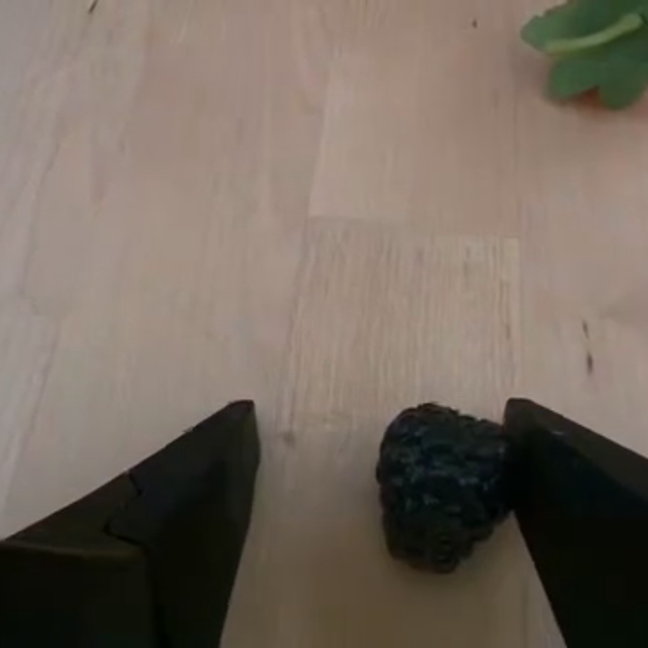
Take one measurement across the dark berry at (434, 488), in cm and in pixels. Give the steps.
Real span ~ 2.0 cm
Edges: (378, 488), (508, 488)
Span in pixels = 508 - 378 = 130 px
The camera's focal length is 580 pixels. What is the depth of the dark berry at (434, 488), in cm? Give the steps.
Distance = focal length * real span / span in pixels = 580 * 2.0 / 130 = 8.9 cm
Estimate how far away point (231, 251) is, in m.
0.115
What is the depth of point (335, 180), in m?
0.122
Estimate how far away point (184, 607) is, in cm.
6.8
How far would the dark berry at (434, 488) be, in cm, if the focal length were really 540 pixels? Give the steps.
Distance = focal length * real span / span in pixels = 540 * 2.0 / 130 = 8.3 cm
